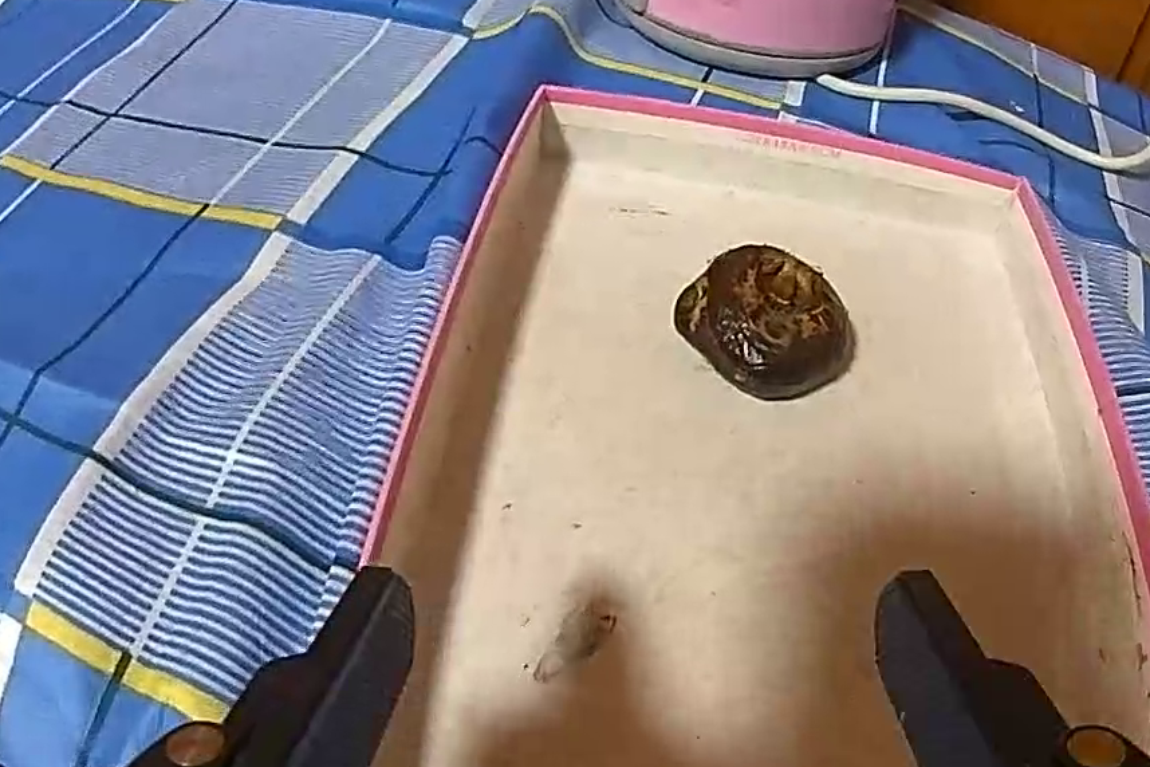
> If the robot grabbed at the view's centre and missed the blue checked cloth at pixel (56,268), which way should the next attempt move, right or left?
left
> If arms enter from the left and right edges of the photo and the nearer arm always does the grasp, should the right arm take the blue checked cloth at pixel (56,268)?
no
